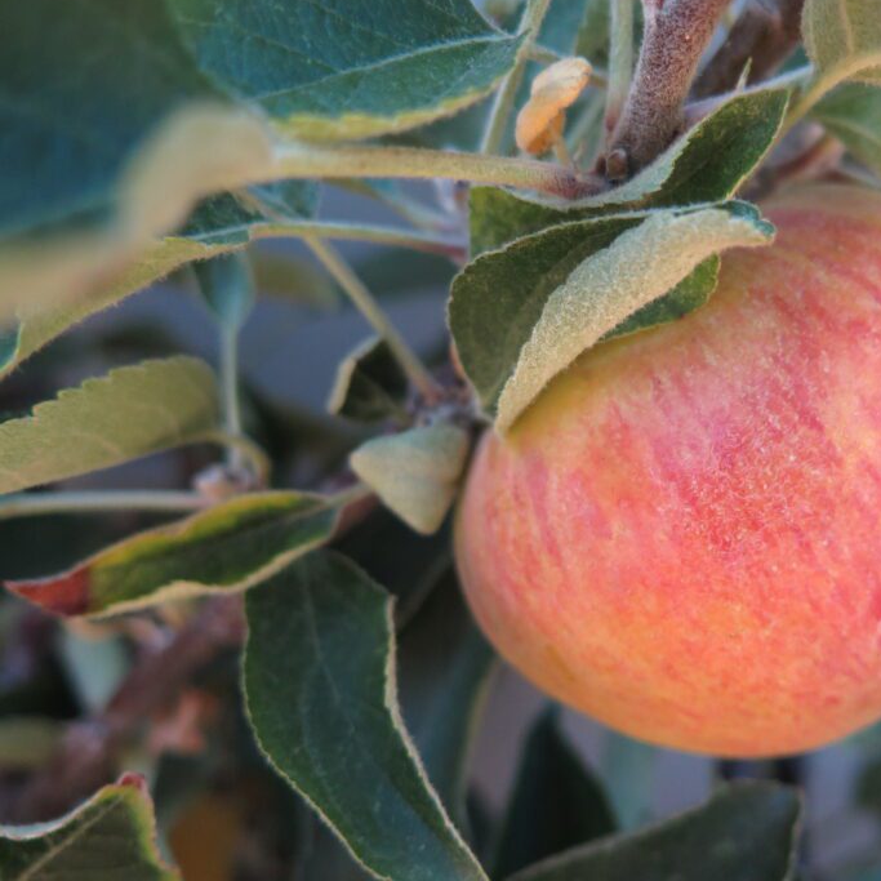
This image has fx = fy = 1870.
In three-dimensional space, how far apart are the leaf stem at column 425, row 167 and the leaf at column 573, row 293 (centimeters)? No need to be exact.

2

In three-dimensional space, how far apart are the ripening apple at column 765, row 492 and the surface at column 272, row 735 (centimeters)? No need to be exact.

7

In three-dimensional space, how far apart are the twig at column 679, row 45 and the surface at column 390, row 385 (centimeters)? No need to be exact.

8

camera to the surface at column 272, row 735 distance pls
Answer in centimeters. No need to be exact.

24

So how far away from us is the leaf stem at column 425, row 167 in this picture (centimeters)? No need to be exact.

20

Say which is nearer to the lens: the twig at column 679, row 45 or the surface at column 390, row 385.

twig at column 679, row 45

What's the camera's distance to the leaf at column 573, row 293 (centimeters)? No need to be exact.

21

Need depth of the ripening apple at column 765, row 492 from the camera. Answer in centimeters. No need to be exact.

22

